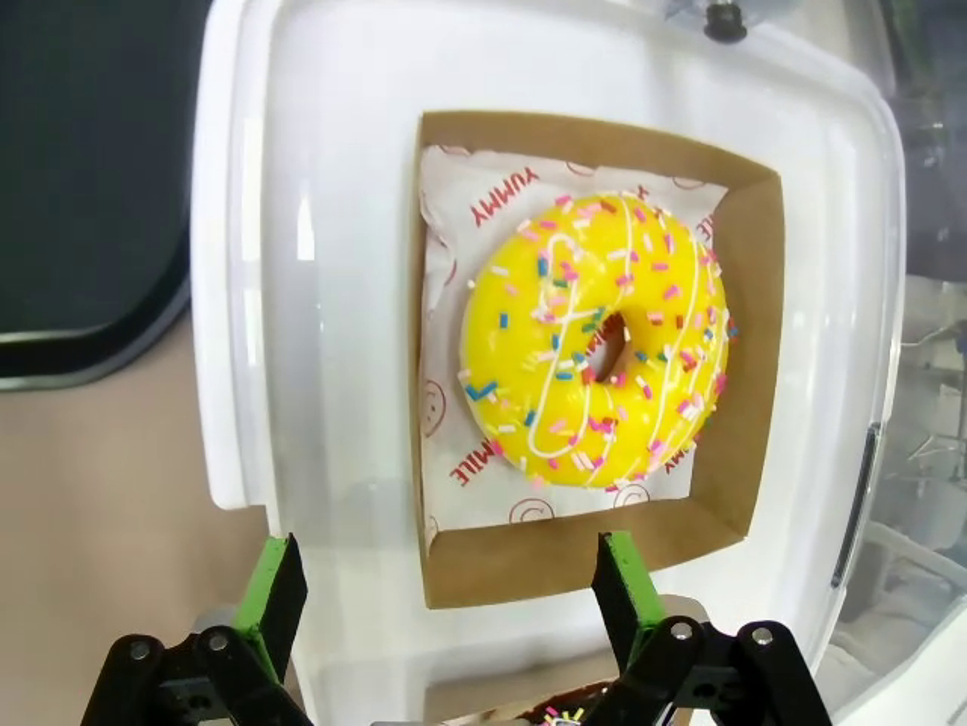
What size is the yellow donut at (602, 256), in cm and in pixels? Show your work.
True size ~ 8.6 cm
Edge pixels: (587, 486), (602, 196)
Size in pixels = sqrt((602 - 587)**2 + (486 - 196)**2) = 290 px
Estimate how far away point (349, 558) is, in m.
0.176
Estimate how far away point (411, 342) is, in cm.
15.4
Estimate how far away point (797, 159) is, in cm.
21.0
